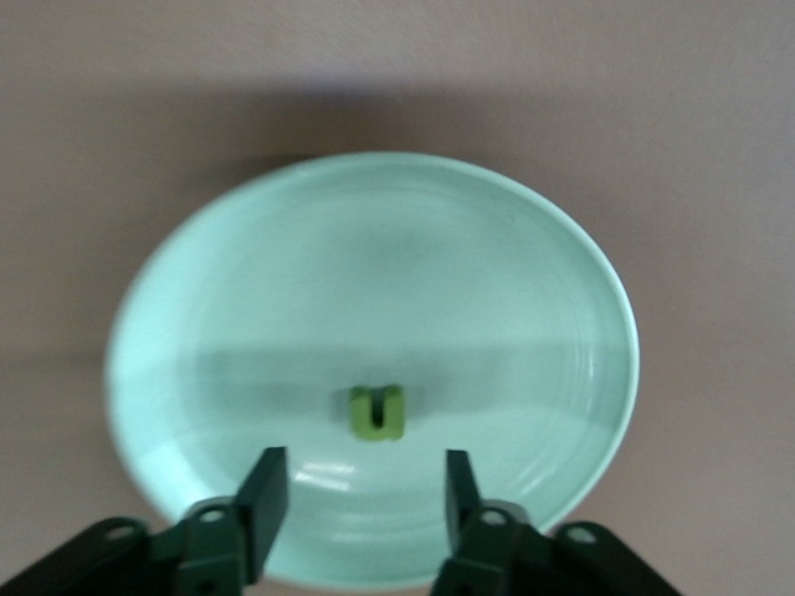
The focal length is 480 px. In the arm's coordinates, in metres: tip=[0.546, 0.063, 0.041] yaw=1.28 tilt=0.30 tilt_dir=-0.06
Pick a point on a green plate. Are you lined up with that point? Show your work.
Green plate: at (224, 287)
Going straight down, the gripper lands at: (366, 410)
Gap right in the image ≈ -0.051 m
Gap up in the image ≈ 0.054 m
Image right, in the arm's axes = (cos(yaw), sin(yaw)) = (cos(1.28), sin(1.28)) = (0.287, 0.958)
Image up, in the arm's axes = (-sin(yaw), cos(yaw)) = (-0.958, 0.287)
Move = gap right × image right + gap up × image up = -0.051 × (0.287, 0.958) + 0.054 × (-0.958, 0.287) = (-0.066, -0.033) m
Target = tip + move = (0.546, 0.063) + (-0.066, -0.033) = (0.480, 0.030) m
Distance to move = √((-0.066)² + (-0.033)²) = 0.074 m
Lined up (within 0.02 m)? 0.074 ≥ 0.02, so no
